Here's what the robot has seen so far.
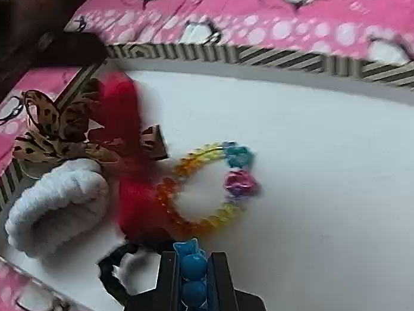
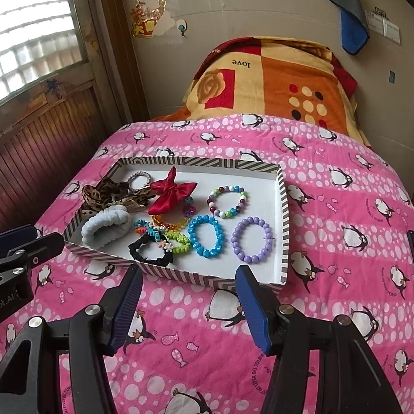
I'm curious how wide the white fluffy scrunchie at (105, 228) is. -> About 49 millimeters.
